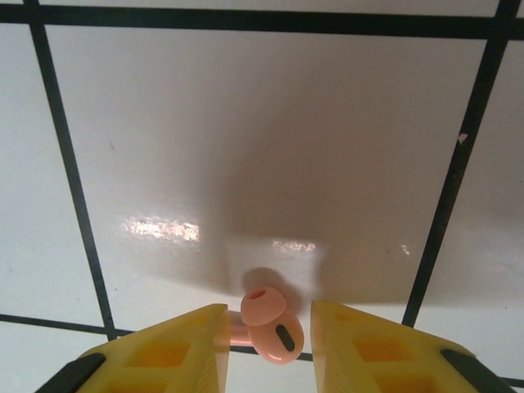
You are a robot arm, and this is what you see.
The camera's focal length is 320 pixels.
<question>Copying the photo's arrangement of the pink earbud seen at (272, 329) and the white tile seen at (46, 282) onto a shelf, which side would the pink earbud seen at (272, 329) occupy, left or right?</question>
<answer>right</answer>
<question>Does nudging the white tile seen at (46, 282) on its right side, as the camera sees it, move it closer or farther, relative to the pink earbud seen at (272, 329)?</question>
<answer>farther</answer>
